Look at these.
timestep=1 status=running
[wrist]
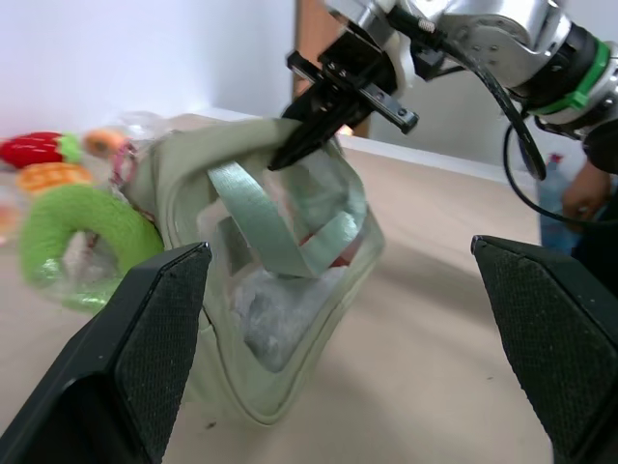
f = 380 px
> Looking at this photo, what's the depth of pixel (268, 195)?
The distance between the camera and pixel (268, 195) comes out to 22.1 centimeters.
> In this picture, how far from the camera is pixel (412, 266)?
From the lens, pixel (412, 266) is about 42.4 centimeters away.
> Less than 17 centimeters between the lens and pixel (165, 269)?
yes
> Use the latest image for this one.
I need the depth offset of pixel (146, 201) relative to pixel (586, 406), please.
Subtracting the depth of pixel (586, 406) from that of pixel (146, 201) gives 13.4 centimeters.
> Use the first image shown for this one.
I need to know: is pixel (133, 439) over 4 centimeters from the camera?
yes
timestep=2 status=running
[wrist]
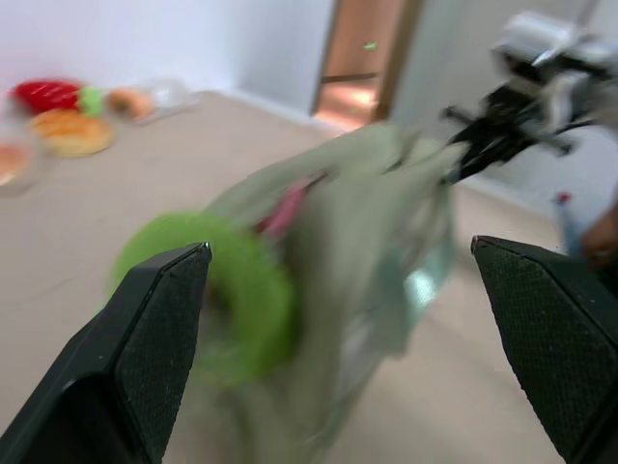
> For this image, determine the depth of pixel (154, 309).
Relative to the camera, pixel (154, 309) sits at a depth of 6.9 centimeters.
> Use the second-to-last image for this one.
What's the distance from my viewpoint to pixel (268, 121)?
Pixel (268, 121) is at a depth of 24.5 centimeters.
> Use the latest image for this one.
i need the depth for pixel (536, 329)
The depth of pixel (536, 329) is 7.5 centimeters.
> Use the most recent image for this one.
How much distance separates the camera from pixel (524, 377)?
The camera depth at pixel (524, 377) is 7.8 centimeters.
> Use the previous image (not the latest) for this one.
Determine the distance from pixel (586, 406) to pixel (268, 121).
The direct distance between pixel (586, 406) and pixel (268, 121) works out to 22.1 centimeters.
